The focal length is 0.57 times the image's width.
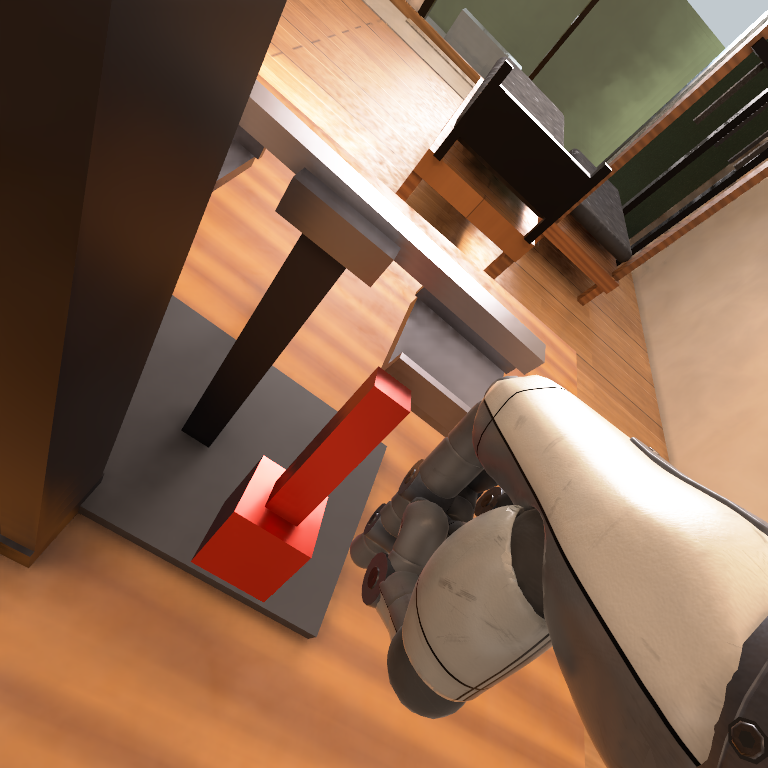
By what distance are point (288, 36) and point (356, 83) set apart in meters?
0.477

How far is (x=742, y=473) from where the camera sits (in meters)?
2.427

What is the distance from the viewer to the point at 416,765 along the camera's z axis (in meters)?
0.331

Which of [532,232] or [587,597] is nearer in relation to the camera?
[587,597]

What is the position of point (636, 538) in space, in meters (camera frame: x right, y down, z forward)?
(0.040, 0.025, 0.072)

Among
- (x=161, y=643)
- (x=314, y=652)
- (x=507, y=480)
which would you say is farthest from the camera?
(x=314, y=652)

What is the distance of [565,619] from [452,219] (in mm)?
2922

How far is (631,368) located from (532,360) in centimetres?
349.8

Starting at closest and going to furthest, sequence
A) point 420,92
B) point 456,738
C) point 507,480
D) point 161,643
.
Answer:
point 507,480 → point 161,643 → point 456,738 → point 420,92

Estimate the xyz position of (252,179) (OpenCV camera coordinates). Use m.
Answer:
(-0.161, -0.250, 0.553)

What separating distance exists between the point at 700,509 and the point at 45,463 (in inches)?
7.34

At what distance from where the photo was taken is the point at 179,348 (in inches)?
14.61

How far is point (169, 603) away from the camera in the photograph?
0.964 feet

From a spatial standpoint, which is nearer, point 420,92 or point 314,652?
point 314,652

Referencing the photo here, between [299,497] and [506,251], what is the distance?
7.318 ft

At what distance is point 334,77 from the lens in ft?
9.213

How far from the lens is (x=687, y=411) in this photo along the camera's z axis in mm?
2964

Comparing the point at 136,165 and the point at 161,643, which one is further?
the point at 161,643

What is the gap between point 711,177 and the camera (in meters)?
4.222

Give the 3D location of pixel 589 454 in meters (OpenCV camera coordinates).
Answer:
(0.043, 0.015, 0.094)

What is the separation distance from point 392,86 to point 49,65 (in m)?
3.879

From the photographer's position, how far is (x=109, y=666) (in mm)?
262

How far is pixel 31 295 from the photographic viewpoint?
0.310 feet
